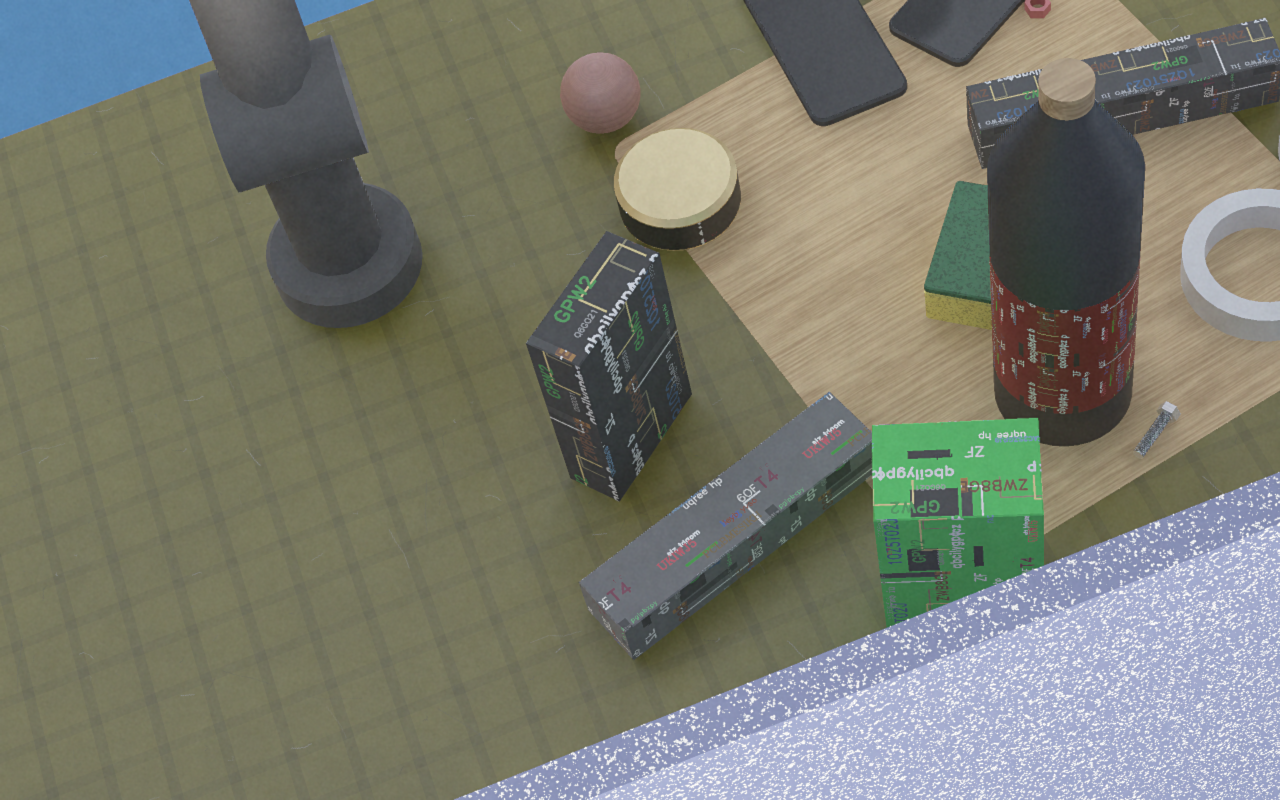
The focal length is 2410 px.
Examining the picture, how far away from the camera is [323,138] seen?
1.509 metres

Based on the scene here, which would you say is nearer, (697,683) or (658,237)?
(697,683)

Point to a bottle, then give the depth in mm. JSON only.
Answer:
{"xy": [1065, 260], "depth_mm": 1354}

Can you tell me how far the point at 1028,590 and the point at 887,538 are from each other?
43.7cm

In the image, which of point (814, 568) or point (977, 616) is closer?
point (977, 616)

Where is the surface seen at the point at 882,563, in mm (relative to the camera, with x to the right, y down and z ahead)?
(139, 93, 1375)

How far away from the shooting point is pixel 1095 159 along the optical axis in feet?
4.304

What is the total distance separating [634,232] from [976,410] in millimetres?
271

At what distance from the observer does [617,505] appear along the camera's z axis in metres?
1.550

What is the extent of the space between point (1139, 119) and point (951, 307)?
198 millimetres

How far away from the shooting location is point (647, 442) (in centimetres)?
155.2

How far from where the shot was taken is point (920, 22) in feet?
5.628

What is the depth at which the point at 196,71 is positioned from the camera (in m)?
1.800

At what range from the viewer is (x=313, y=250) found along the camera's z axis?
1.613 m

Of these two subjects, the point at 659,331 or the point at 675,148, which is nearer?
the point at 659,331

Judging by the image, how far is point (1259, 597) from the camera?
961 mm

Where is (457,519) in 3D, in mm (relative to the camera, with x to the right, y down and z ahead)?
(-118, 78, 1561)

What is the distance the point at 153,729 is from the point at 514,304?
0.375 meters
